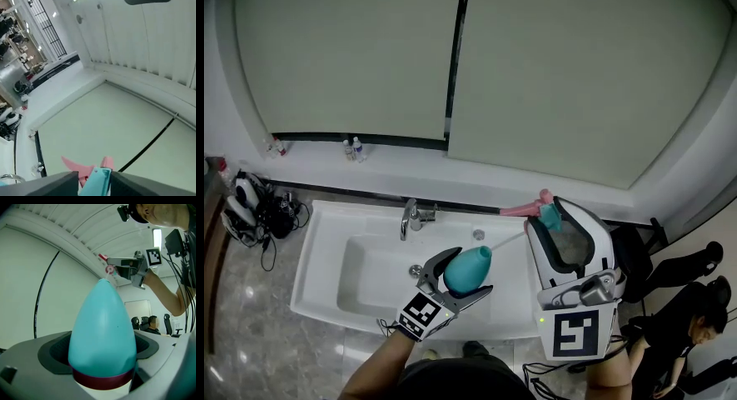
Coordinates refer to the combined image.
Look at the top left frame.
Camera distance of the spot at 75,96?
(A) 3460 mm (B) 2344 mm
(B)
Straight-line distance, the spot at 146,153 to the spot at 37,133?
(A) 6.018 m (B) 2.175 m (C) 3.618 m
(B)
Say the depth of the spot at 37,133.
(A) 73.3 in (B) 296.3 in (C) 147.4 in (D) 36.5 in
(A)
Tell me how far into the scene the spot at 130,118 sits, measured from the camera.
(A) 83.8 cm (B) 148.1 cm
(B)
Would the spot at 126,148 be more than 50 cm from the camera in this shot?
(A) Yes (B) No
(A)
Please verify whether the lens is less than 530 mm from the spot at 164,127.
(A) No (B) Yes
(A)
